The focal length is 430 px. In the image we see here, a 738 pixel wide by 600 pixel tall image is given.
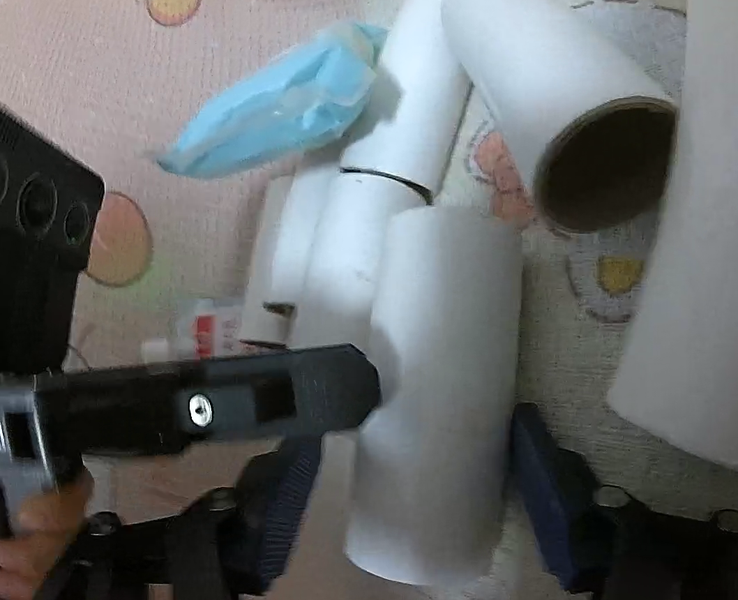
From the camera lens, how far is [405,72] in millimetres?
138

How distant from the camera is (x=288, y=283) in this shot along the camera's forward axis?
0.17 m

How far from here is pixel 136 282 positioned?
0.876ft

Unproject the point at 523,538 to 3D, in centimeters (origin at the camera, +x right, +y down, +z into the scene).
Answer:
(3.7, 6.1, 9.1)

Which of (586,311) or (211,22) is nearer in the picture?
(586,311)

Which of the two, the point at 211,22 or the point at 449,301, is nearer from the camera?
the point at 449,301

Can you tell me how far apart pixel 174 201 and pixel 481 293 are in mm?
252

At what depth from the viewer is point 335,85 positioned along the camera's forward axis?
0.410 feet

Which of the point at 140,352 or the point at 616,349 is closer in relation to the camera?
the point at 616,349

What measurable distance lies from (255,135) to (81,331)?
211 millimetres

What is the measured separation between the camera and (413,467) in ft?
0.32

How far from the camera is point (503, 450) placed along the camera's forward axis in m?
0.10

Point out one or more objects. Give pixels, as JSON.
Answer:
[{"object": "blue mask packet", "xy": [280, 110]}]

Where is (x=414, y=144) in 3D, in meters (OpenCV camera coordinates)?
(0.015, -0.053, 0.139)

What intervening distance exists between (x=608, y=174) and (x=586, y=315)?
0.04 metres

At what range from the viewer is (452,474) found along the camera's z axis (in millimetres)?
95

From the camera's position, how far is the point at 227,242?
271 millimetres

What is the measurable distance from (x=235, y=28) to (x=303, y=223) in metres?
0.19
